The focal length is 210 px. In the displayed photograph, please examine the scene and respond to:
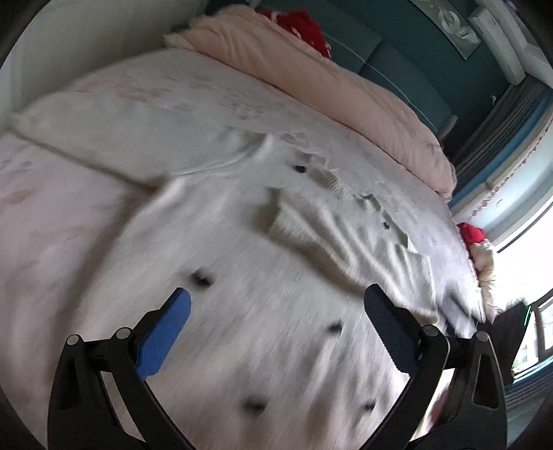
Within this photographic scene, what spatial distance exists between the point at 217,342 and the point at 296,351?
0.250 feet

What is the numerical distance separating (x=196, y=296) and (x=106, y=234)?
0.333 feet

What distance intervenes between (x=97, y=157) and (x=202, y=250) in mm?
173

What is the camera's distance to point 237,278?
19.4cm

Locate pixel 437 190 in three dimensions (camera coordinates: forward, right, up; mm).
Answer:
(1071, 1065, 227)

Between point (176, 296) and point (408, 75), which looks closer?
point (176, 296)

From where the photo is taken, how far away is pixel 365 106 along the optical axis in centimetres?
70.3

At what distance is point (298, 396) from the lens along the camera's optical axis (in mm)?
149

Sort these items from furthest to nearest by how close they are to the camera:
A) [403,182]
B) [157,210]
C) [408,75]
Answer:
[408,75] > [403,182] > [157,210]

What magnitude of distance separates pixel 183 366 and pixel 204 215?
147mm

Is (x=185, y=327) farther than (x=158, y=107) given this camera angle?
No

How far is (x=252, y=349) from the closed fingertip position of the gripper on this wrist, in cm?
8.1

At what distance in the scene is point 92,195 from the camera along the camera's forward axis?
0.507 ft

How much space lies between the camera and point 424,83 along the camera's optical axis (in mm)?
1101

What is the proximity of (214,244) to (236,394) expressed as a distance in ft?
0.464

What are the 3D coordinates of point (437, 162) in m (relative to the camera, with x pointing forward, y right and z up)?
(0.977, 0.997, 0.387)

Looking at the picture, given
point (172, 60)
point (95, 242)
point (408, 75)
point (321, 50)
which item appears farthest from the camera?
point (408, 75)

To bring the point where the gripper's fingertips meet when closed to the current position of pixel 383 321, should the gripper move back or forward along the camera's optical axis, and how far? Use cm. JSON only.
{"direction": "back", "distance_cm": 5.0}

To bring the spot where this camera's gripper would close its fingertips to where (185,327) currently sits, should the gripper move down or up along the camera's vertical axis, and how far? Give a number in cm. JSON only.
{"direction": "down", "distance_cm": 4.7}

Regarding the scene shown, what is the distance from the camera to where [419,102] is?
3.963 ft

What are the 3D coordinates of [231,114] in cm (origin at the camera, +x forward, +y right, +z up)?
(36.0, -8.1, 21.2)

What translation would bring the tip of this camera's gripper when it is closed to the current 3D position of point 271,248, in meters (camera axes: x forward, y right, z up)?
(0.103, -0.003, 0.010)

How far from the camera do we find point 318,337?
7.74 inches

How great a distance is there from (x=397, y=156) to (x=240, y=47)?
2.734 feet

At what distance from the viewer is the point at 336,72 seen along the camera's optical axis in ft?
2.116

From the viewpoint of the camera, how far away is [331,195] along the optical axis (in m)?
0.359
